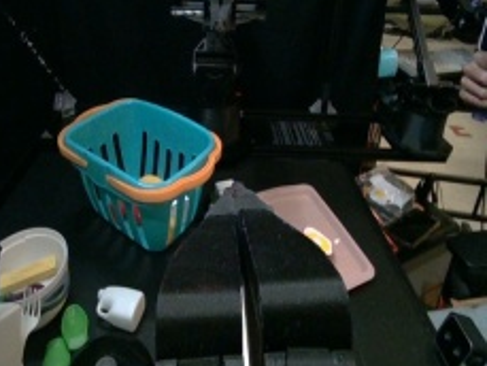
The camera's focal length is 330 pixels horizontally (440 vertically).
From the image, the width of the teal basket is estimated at 25.0 cm.
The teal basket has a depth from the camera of 71.0 cm.
